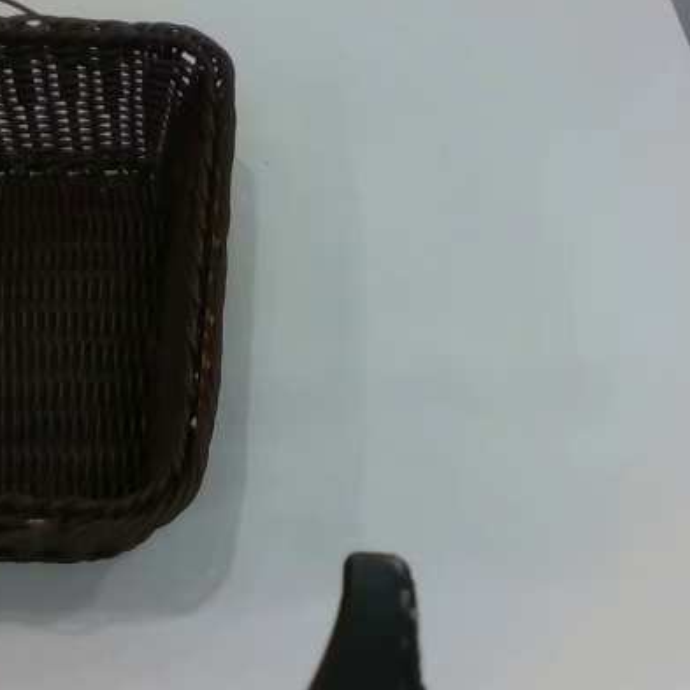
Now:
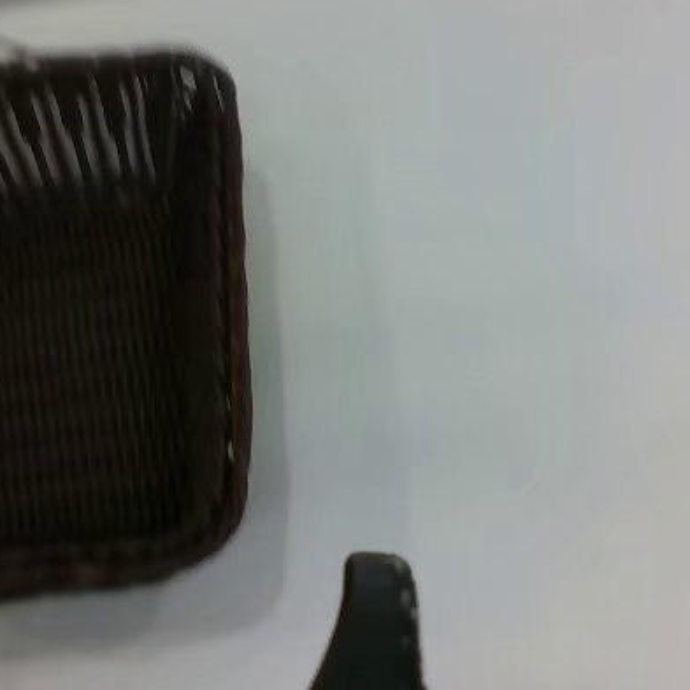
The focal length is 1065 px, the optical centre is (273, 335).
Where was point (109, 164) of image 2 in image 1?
[100, 135]
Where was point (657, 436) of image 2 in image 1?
[614, 464]
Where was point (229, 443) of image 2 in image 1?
[196, 419]
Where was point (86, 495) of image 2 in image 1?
[43, 462]
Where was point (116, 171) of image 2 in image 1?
[107, 143]
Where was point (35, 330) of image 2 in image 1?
[9, 294]
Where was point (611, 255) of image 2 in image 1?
[587, 286]
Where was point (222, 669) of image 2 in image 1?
[160, 648]
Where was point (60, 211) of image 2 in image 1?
[47, 180]
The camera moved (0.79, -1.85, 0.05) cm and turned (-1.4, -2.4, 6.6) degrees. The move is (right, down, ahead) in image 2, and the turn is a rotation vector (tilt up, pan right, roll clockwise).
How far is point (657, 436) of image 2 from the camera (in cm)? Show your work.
Match in image 1: (614, 464)
Lens distortion: small
Without the rotation = (614, 464) rotated by (1.4, 2.4, -6.6) degrees = (674, 396)
Parallax in y = 396 − 436 = -40 px
Pixels from centre = 396 − 335 = 61 px
Depth = (focal length × move down − pixels from centre × move ahead) / parallax = (1065 × (-1.85) − 61 × 0.05) / (-40) = (-1970.25 − 3.05) / (-40) = -1973.3 / (-40) = 49.3 cm
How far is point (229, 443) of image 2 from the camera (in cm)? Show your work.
Match in image 1: (196, 419)
Lens distortion: small
Without the rotation = (196, 419) rotated by (1.4, 2.4, -6.6) degrees = (249, 398)
Parallax in y = 398 − 443 = -45 px
Pixels from centre = 398 − 335 = 63 px
Depth = (focal length × move down − pixels from centre × move ahead) / parallax = (1065 × (-1.85) − 63 × 0.05) / (-45) = (-1970.25 − 3.15) / (-45) = -1973.4 / (-45) = 43.9 cm
